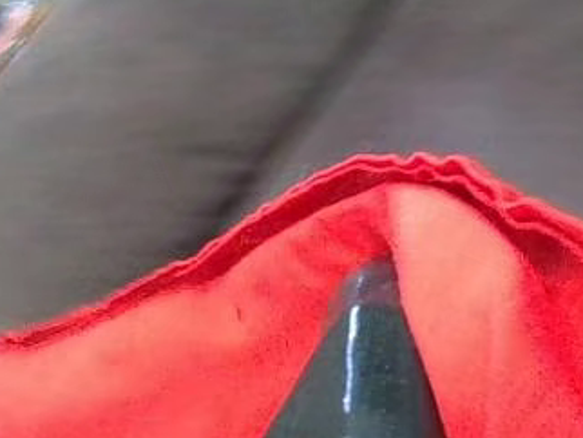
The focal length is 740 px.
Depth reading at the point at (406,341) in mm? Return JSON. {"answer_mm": 70}
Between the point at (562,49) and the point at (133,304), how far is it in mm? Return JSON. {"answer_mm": 383}
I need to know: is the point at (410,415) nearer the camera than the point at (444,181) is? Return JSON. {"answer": true}
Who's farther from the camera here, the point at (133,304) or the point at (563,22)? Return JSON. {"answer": "point at (563,22)"}
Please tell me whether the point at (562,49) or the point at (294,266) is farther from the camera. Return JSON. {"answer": "point at (562,49)"}
